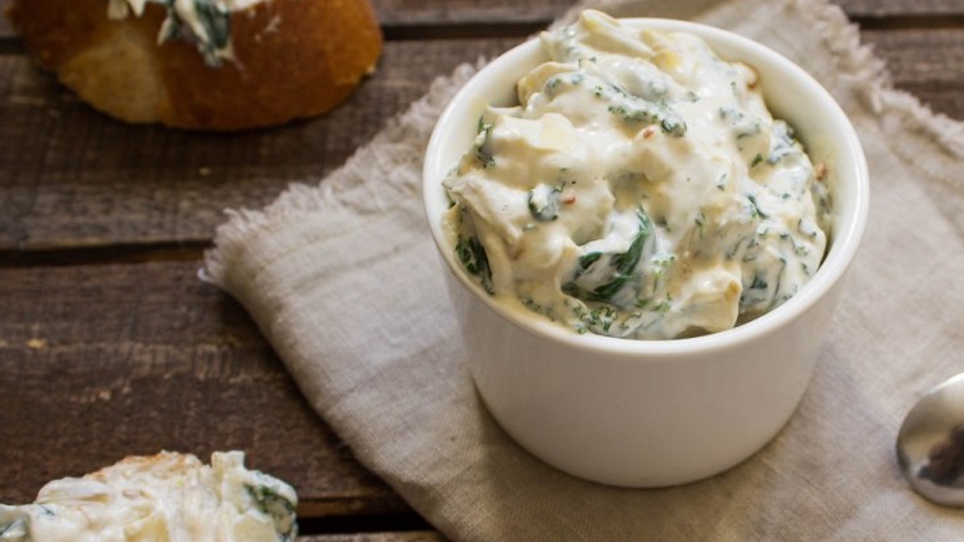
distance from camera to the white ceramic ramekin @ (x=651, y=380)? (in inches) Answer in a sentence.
From the viewpoint of this photo, the white ceramic ramekin @ (x=651, y=380) is 13.2 inches away.
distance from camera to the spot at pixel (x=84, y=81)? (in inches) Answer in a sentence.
From the viewpoint of this photo, the spot at pixel (x=84, y=81) is 16.8 inches away.
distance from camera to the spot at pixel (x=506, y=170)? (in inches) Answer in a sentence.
From the viewpoint of this photo, the spot at pixel (x=506, y=170) is 12.7 inches away.
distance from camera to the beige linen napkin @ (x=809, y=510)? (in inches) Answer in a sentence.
From the viewpoint of this photo, the beige linen napkin @ (x=809, y=510) is 14.9 inches away.
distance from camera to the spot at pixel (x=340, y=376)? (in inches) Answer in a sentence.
From the viewpoint of this photo, the spot at pixel (x=340, y=376) is 15.2 inches away.
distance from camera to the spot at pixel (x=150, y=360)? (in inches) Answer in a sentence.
From the viewpoint of this photo, the spot at pixel (x=150, y=360) is 15.5 inches away.
